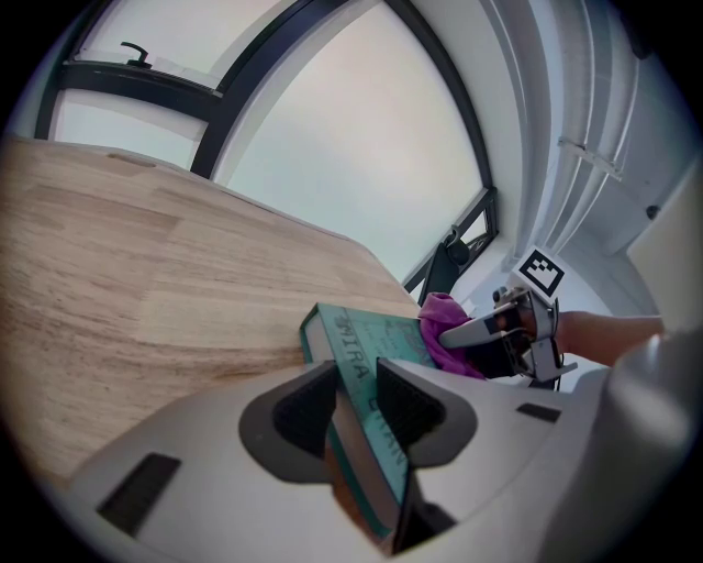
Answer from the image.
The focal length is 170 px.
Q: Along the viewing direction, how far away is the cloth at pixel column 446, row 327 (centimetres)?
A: Roughly 19.6 cm from the viewpoint.
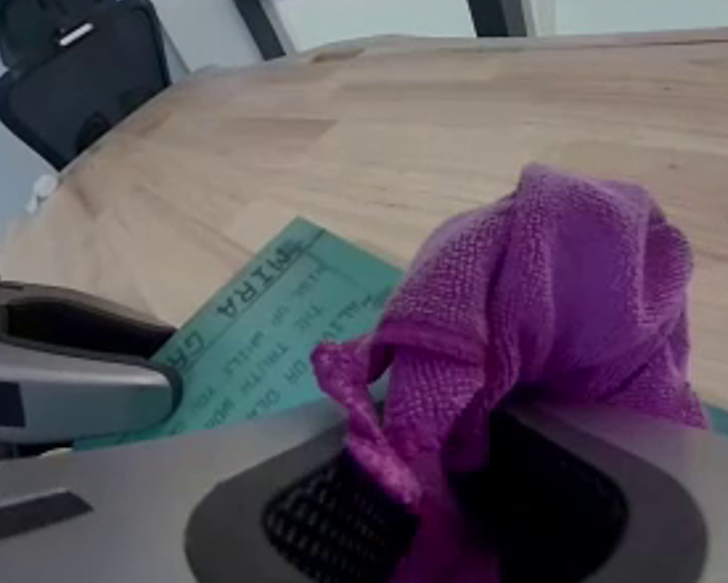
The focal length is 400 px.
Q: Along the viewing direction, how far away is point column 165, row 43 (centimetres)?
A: Roughly 101.0 cm from the viewpoint.
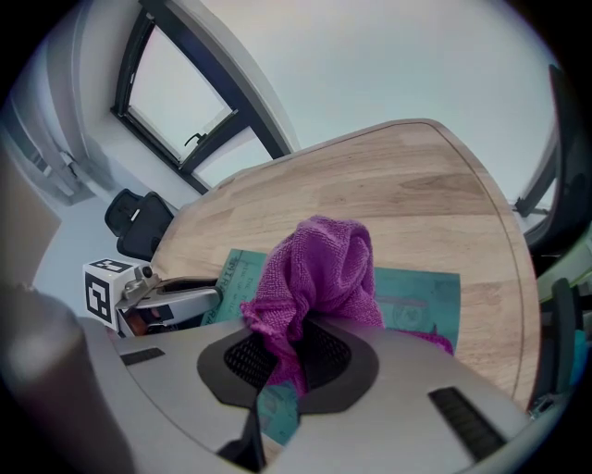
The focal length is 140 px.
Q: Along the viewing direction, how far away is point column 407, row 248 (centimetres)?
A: Roughly 11.9 cm from the viewpoint.
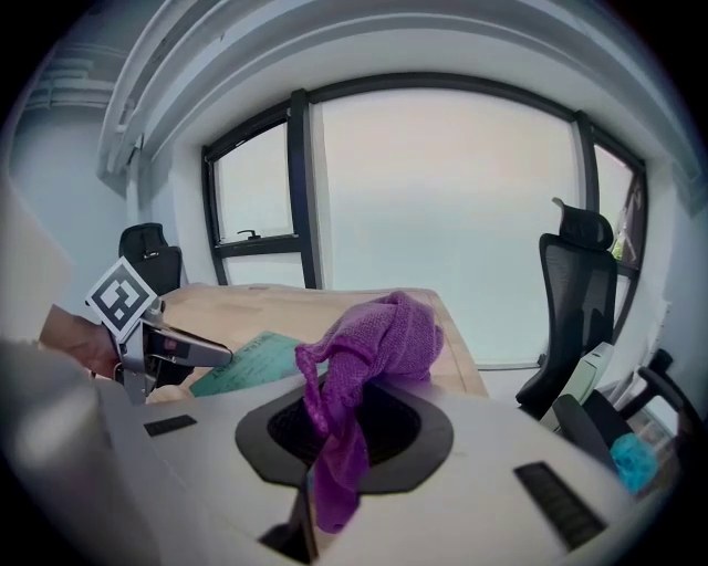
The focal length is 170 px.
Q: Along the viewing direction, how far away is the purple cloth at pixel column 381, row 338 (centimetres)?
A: Roughly 8.0 cm from the viewpoint.
